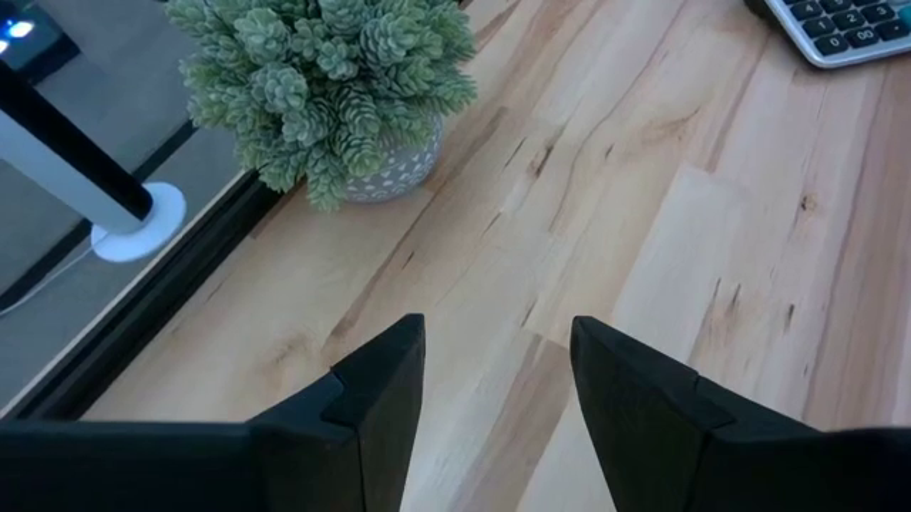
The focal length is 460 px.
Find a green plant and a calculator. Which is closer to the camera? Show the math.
Green plant: pixel (320, 76), depth ≈ 22.4 cm
Calculator: pixel (846, 33), depth ≈ 32.4 cm
Compare the depths: 22.4 < 32.4
Answer: green plant
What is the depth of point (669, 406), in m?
0.065
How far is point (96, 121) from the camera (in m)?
1.916
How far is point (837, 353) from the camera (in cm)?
23.0
